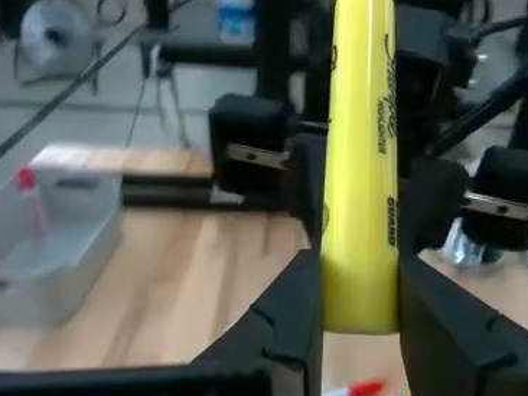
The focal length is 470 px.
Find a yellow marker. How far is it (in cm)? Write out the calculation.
Pixel: (362, 176)
Endpoints: (329, 131), (396, 131)
Size in the image = 396 - 329 = 67 px
Real size ≈ 1.7 cm
Depth = focal length * real size / size in the image = 470 * 1.7 / 67 = 11.9 cm
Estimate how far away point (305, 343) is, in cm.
6.8
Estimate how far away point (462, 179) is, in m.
0.232
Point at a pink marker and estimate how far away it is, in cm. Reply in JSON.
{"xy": [25, 179], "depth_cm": 54.1}
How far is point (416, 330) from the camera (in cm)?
9.1
